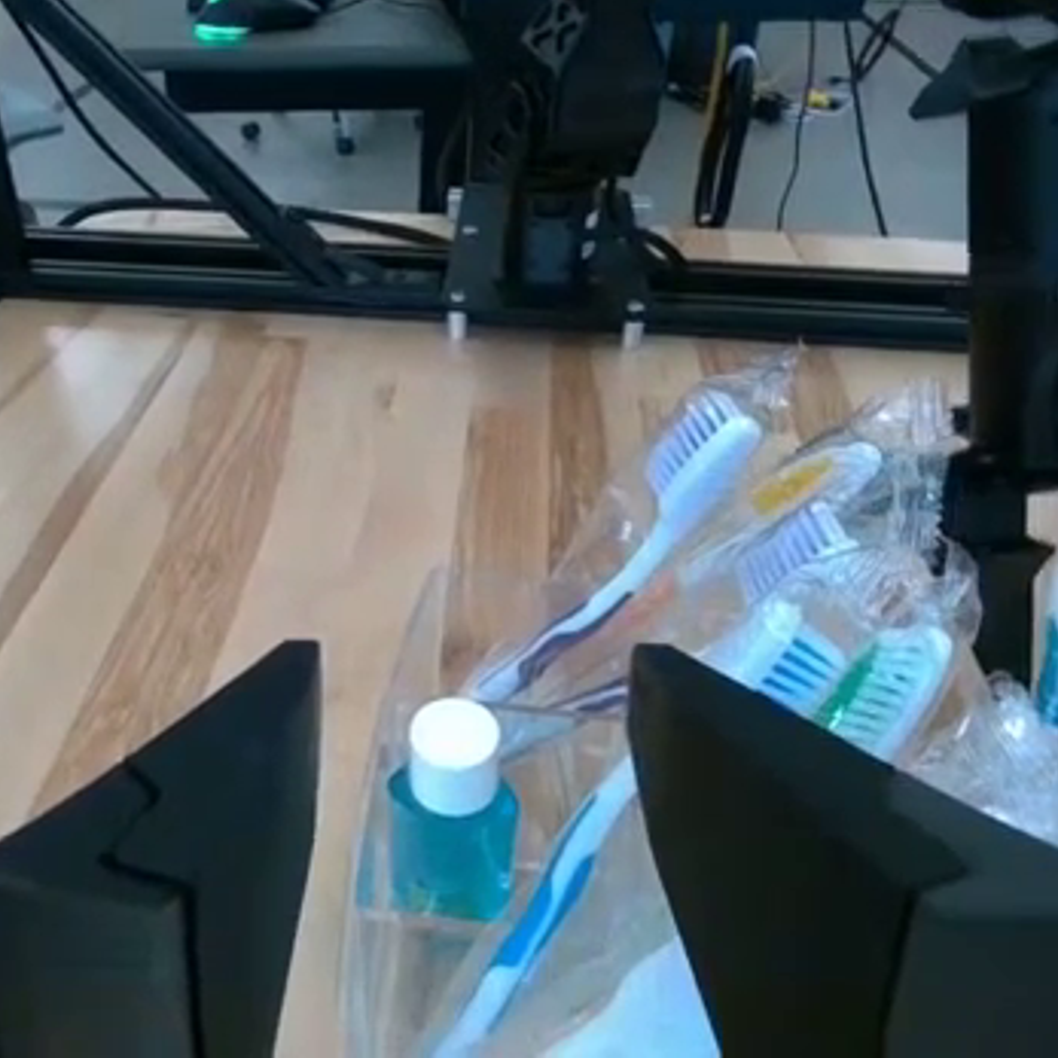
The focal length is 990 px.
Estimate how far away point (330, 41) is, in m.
0.922
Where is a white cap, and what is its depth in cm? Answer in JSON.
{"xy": [452, 727], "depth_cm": 24.7}
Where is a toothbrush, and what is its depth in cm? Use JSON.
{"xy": [702, 449], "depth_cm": 21.2}
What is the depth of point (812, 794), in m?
0.069
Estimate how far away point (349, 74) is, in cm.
90.6
